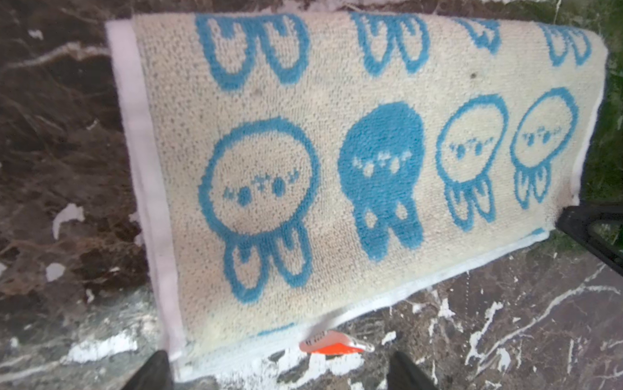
(1) Any idea how far the spot at (x=308, y=364) is from the small orange tag at (x=333, y=343) (inches)? Digits only.
Solution: 0.8
(2) Depth to the small orange tag at (x=333, y=343), please. Report lengths in inches. Digits only.
Solution: 6.2
(3) which is nearer, the spot at (x=485, y=383) or the spot at (x=51, y=201)
Solution: spot at (x=51, y=201)
(4) Is the spot at (x=308, y=364) less than 8 inches from the camera? (yes/no)
Solution: Yes.
